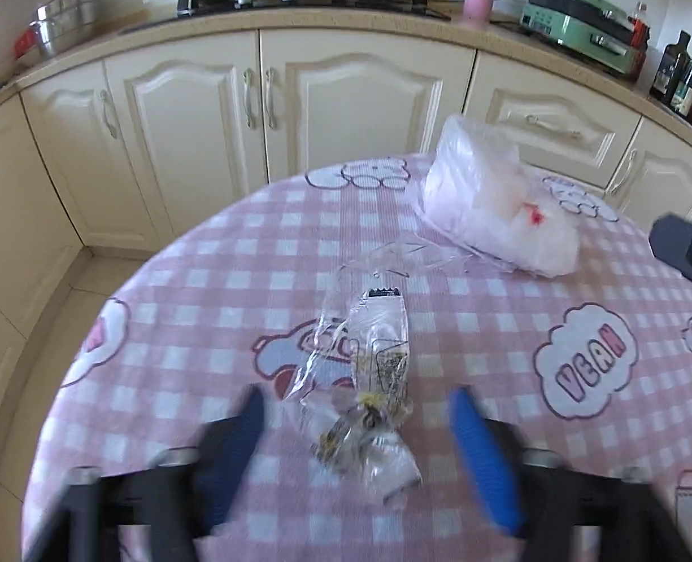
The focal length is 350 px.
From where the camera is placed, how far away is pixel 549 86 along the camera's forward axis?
0.515 m

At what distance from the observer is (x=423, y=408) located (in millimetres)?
142

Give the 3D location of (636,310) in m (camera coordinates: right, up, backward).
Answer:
(0.206, -0.017, -0.184)

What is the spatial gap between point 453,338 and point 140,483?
0.147 m

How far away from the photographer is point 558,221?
17.9 centimetres

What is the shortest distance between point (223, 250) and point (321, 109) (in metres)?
0.560

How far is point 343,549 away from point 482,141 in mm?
209

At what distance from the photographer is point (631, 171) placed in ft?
1.932

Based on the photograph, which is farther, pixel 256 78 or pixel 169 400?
pixel 256 78

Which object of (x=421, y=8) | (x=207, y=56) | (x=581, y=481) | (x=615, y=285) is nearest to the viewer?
(x=581, y=481)

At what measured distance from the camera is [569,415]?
13.8 centimetres

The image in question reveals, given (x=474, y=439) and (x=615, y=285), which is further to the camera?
(x=615, y=285)

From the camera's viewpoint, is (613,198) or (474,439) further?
(613,198)

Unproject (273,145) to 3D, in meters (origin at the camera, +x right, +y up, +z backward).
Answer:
(-0.161, 0.302, -0.725)

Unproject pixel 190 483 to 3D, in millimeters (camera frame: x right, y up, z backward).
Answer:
(-38, -48, -67)

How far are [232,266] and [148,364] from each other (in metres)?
0.071

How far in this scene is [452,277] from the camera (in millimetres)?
191

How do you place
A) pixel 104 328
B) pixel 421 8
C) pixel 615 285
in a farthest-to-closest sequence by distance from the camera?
pixel 421 8, pixel 615 285, pixel 104 328

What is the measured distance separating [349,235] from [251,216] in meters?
0.064

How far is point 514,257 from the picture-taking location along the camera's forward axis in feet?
0.595

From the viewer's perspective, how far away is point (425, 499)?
11.6 centimetres

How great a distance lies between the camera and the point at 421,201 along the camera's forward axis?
228mm
